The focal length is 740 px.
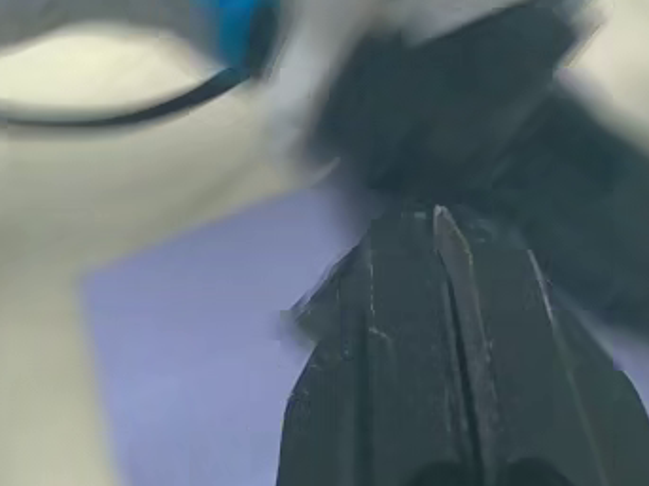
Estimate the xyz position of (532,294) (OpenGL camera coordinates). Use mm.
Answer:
(20, -5, -73)

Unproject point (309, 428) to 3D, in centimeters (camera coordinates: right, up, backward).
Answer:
(-0.1, -1.6, -6.6)

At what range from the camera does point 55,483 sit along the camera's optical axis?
202mm

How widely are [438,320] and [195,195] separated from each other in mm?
176

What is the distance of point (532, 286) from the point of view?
7.4 centimetres

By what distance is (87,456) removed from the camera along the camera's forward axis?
0.204m

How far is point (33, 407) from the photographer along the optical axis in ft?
0.719

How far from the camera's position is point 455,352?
0.068m

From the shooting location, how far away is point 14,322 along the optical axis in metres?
0.239

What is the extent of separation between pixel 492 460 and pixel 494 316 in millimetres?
14

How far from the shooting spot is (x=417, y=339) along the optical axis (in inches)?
2.71

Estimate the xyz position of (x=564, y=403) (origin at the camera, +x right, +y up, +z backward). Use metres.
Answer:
(0.020, -0.014, -0.063)

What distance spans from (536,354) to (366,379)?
15mm

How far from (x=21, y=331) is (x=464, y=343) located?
0.650 feet

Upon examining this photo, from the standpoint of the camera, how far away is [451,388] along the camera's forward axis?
0.214 ft

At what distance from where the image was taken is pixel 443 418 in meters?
0.063
